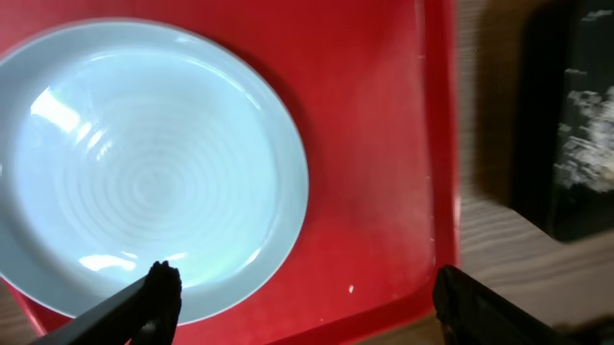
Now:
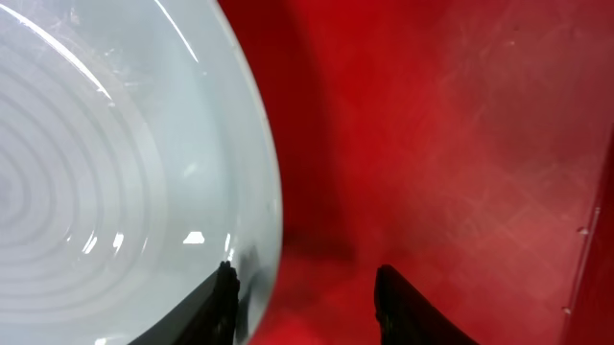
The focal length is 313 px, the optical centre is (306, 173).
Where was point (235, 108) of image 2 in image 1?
[280, 144]
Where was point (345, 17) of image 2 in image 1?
[317, 104]
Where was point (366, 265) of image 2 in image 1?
[338, 208]
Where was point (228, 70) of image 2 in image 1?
[277, 129]
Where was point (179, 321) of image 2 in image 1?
on the gripper
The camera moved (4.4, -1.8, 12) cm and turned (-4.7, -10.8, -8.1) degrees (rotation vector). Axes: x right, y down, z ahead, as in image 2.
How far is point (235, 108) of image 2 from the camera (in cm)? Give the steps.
Match in image 1: (280, 144)
Lens distortion: small
With the camera's turn undone = (280, 144) rotated by (4.7, 10.8, 8.1) degrees = (345, 118)
Parallax in x = 345 - 235 = 110 px
Pixels from centre = 345 - 306 = 39 px
Depth = (focal length * move right - pixels from centre * move ahead) / parallax = (313 * 4.4 - 39 * 12) / 110 = (1377.2 - 468) / 110 = 909.2 / 110 = 8.3 cm
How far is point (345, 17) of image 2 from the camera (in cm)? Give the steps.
Match in image 1: (317, 104)
Lens distortion: small
With the camera's turn undone = (317, 104) rotated by (4.7, 10.8, 8.1) degrees = (390, 81)
Parallax in y = 81 - 17 = 64 px
Pixels from centre = 81 - 173 = -92 px
Depth = (focal length * move down - pixels from centre * move ahead) / parallax = (313 * (-1.8) - (-92) * 12) / 64 = (-563.4 - (-1104)) / 64 = 540.6 / 64 = 8.4 cm
